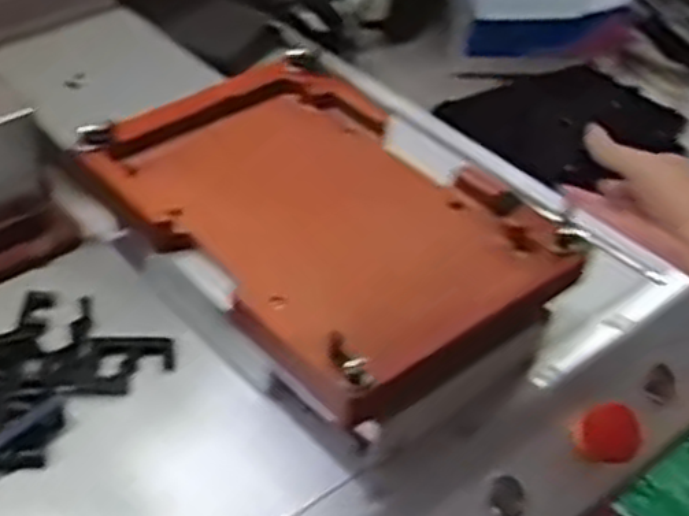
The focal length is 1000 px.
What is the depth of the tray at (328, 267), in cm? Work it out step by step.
Edge pixels: (187, 95), (468, 369)
Physical size ≈ 19.9 cm
Size in the image = sqrt((468 - 187)^2 + (369 - 95)^2) = 392 px
Depth = focal length * physical size / size in the image = 1000 * 19.9 / 392 = 50.8 cm
